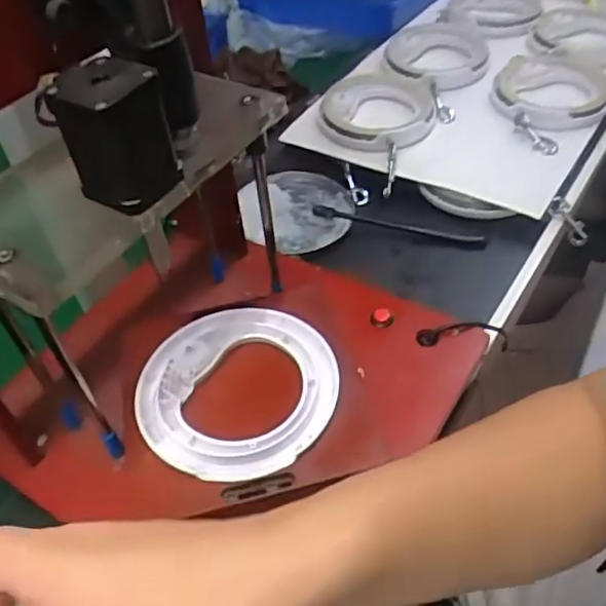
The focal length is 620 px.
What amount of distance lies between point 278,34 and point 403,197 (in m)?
0.425

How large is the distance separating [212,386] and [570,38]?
677 millimetres

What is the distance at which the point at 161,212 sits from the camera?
1.097 ft

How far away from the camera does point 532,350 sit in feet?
3.706

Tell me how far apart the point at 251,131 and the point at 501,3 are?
27.31 inches

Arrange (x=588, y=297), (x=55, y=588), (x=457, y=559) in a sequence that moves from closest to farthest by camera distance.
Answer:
(x=55, y=588), (x=457, y=559), (x=588, y=297)

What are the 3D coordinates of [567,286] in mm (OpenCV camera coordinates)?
(472, -30, 1116)

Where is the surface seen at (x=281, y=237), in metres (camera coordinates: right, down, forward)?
(-0.021, -0.066, 0.636)

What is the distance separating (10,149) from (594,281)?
0.993 metres

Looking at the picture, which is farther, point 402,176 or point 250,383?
point 402,176

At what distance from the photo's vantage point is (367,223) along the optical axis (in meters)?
0.639

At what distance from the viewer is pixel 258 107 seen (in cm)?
37.6

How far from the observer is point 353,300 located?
506 millimetres

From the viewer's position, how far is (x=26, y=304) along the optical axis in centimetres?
30.0

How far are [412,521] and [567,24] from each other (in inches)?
30.74

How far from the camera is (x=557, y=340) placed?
44.57 inches

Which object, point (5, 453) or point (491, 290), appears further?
point (491, 290)

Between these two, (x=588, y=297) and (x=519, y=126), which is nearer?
(x=519, y=126)

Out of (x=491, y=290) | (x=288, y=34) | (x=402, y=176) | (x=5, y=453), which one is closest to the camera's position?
(x=5, y=453)

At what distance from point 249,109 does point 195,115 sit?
46mm

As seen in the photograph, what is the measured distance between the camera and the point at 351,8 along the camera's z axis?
0.982 m

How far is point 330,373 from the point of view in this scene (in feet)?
1.413

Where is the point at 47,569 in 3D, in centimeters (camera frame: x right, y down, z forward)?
(-9.7, 10.1, 23.6)
